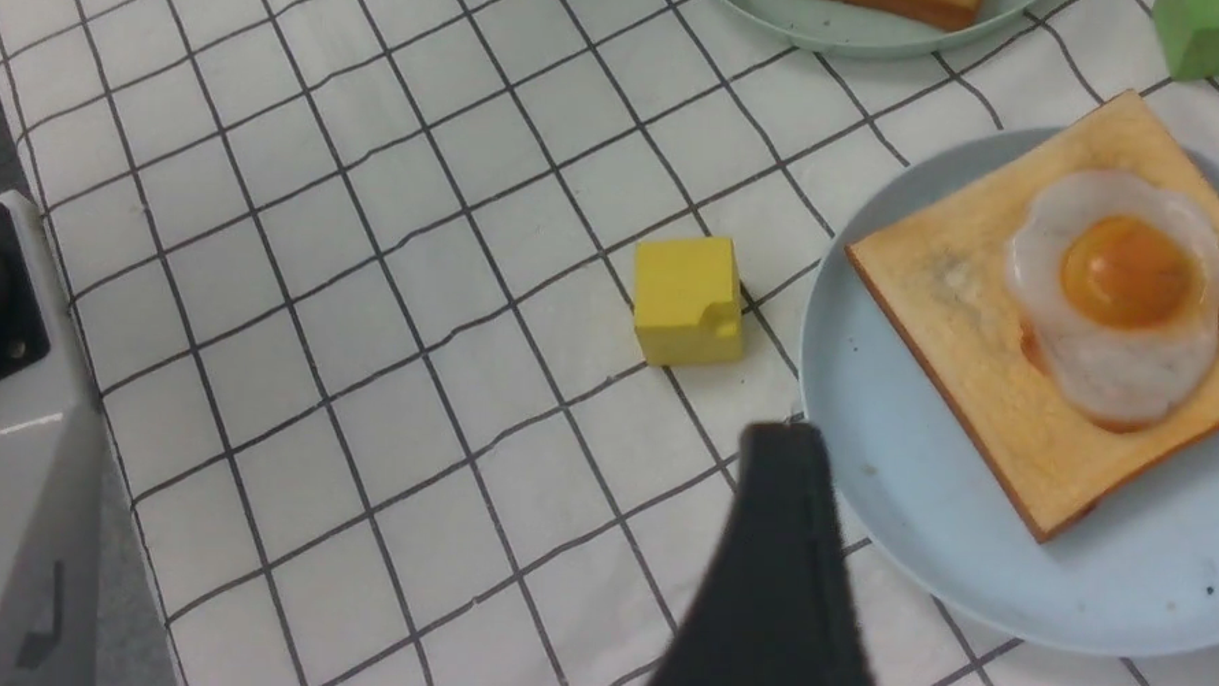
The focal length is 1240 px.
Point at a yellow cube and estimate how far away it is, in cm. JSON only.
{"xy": [688, 280], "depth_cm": 43.9}
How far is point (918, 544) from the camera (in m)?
0.41
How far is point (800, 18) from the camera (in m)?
0.53
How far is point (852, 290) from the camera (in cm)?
45.6
